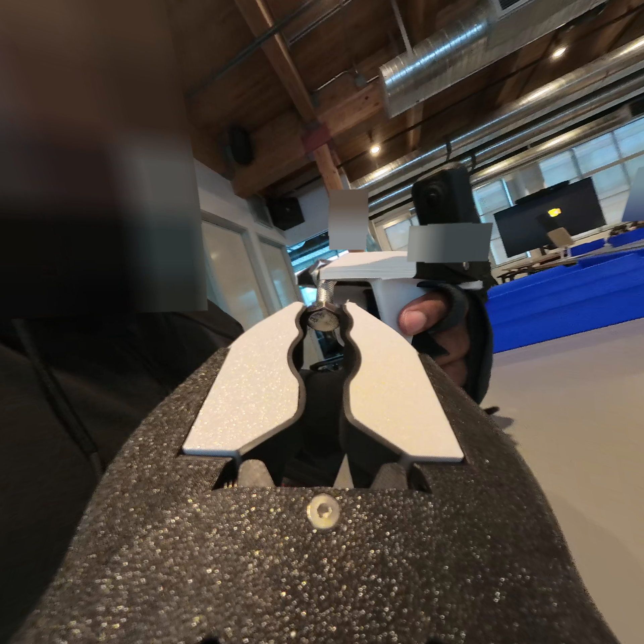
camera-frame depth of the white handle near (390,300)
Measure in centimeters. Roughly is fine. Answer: About 16 centimeters
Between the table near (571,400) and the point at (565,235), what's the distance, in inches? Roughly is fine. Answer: About 150 inches
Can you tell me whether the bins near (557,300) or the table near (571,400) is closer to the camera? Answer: The table
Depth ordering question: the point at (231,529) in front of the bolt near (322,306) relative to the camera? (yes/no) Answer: Yes
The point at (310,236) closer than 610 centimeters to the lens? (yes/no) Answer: Yes
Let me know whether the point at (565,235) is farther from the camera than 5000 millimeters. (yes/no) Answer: No
